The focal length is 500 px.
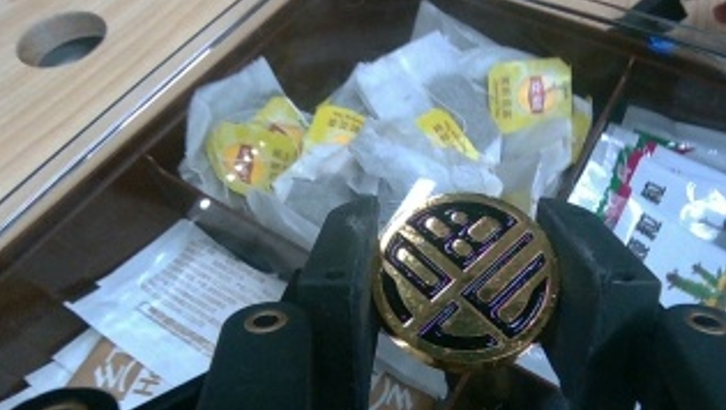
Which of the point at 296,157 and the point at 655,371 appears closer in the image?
the point at 655,371

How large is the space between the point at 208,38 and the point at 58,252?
8.9cm

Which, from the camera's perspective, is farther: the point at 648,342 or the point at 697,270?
the point at 697,270

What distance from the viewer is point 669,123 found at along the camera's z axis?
0.593 ft

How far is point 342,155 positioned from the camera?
180mm

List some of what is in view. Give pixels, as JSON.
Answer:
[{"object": "clear lid", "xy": [150, 95]}]

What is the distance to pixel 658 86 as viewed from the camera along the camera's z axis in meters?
0.177

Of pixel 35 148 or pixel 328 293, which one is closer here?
pixel 328 293

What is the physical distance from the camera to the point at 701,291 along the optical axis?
137 millimetres

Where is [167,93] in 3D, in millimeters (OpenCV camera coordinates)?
(-65, -37, 176)

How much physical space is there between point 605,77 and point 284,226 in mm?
134

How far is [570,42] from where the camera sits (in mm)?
187

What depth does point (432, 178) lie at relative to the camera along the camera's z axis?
5.91 inches

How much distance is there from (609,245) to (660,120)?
0.131 meters

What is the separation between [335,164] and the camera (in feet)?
0.586

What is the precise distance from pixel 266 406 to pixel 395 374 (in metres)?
0.104

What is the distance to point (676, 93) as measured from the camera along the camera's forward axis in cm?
17.4

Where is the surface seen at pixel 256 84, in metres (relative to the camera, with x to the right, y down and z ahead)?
(-0.038, -0.044, 0.189)
